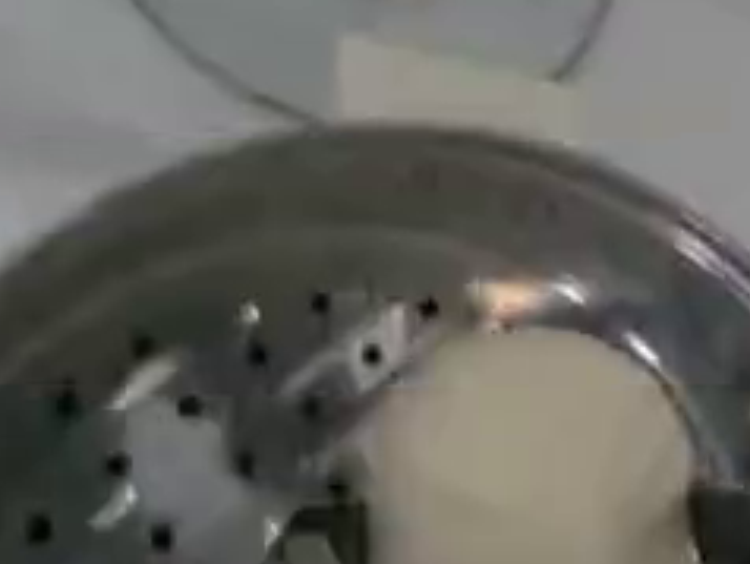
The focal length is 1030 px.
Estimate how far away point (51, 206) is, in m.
0.439
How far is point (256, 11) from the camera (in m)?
0.495
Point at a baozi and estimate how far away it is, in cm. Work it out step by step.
Location: (530, 455)
Edges: (364, 476), (695, 467)
Apparent span = √((695 - 364)² + (476 - 467)²) = 331 px
Physical span ≈ 6.3 cm
Distance = focal length × physical span / apparent span = 1030 × 6.3 / 331 = 19.6 cm
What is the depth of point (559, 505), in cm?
18.3
